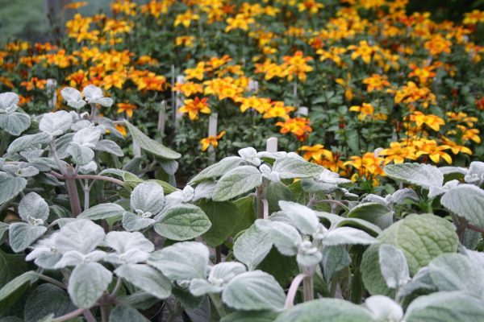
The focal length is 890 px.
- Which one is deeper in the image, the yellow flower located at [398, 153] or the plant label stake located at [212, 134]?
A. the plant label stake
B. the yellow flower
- A. the plant label stake
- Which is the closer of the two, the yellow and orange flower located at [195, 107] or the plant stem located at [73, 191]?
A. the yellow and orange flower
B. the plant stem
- B. the plant stem
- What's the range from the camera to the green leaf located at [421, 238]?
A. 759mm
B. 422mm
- A. 759mm
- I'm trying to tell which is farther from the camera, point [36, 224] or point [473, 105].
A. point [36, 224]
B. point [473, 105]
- B. point [473, 105]
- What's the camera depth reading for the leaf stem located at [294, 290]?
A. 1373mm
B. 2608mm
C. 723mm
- C. 723mm
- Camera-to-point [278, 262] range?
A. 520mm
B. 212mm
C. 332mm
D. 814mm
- D. 814mm
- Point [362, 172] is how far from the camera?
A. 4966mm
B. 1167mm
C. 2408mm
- B. 1167mm
